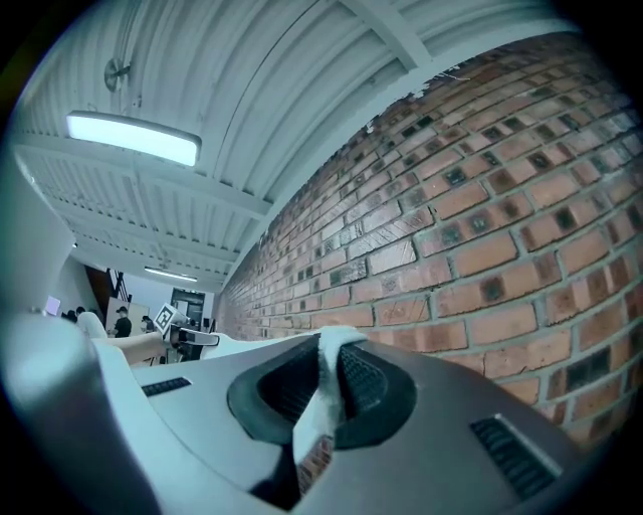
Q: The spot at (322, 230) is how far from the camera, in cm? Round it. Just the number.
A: 58
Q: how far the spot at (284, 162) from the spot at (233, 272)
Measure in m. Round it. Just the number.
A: 1.90
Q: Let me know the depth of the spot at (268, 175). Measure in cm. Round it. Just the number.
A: 124
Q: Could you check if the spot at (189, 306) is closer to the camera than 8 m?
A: Yes
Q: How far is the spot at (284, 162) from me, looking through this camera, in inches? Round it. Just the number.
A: 45
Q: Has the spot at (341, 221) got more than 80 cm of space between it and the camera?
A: No
